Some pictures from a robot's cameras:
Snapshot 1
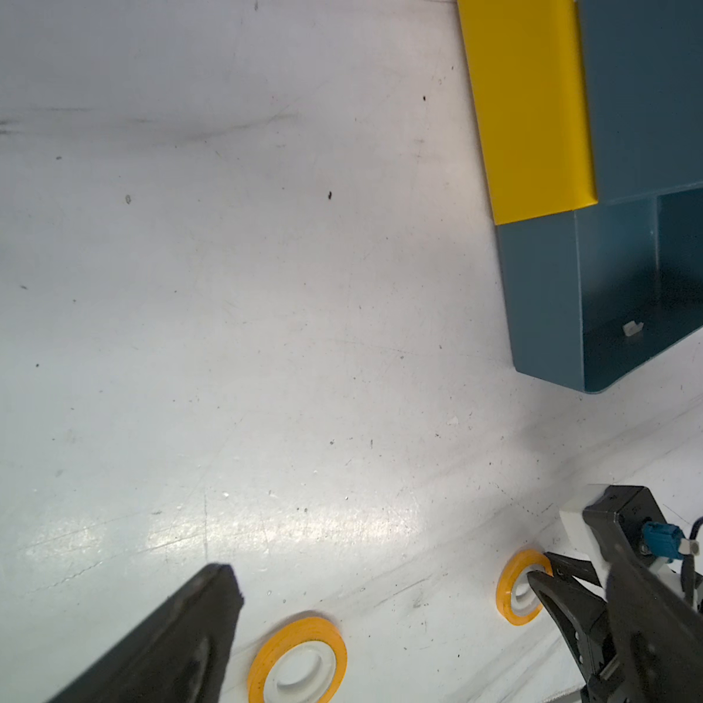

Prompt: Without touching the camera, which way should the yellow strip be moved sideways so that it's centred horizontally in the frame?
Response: Left.

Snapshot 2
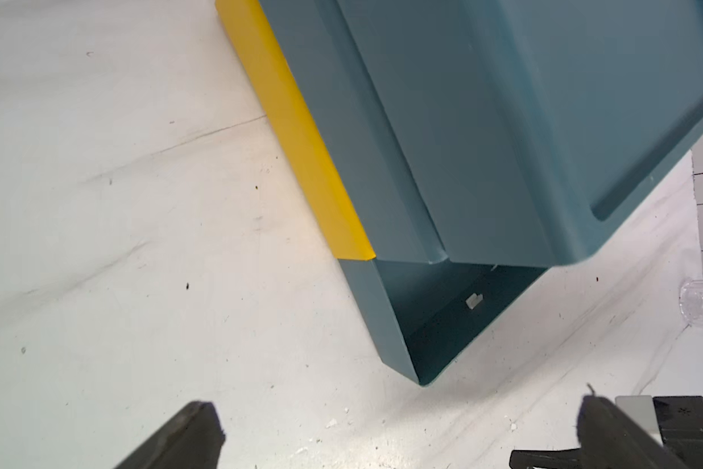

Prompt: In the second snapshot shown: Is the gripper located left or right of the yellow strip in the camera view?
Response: Right.

